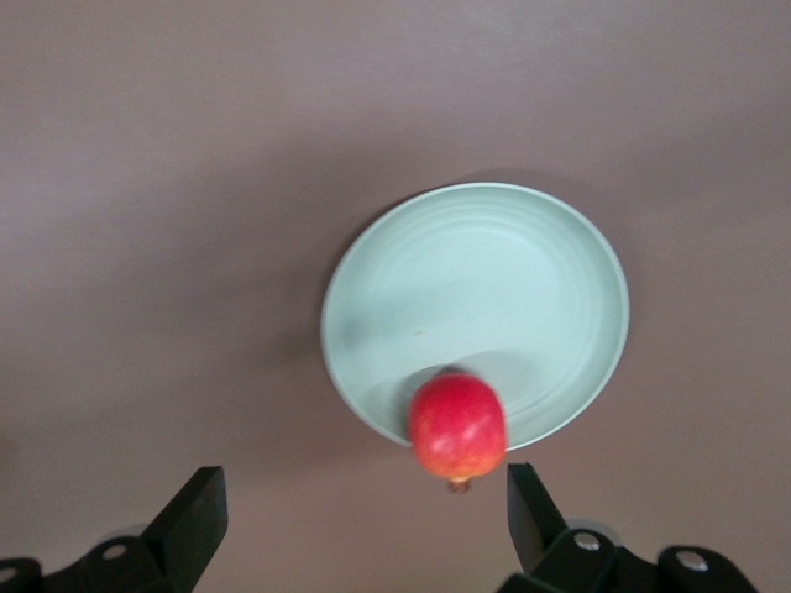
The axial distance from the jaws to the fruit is 18.0 cm.
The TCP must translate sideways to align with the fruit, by 5.6 cm to the right.
